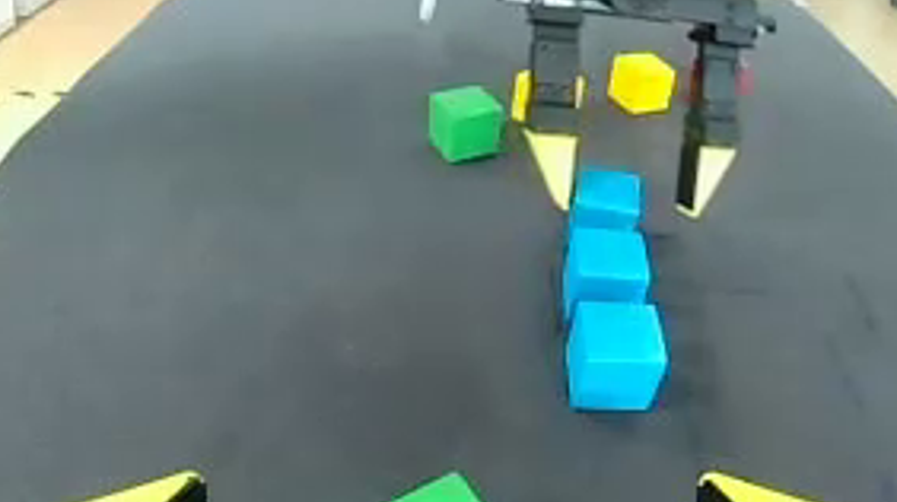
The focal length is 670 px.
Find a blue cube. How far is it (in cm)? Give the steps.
Pixel: (615, 338)
Edges: (617, 303), (617, 408)
Size in the image = 408 - 303 = 105 px
Real size ≈ 3.9 cm
Distance from the camera = focal length × real size / size in the image = 670 × 3.9 / 105 = 24.9 cm
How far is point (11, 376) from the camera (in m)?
0.227
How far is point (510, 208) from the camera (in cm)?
34.2
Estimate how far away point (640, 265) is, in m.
0.268
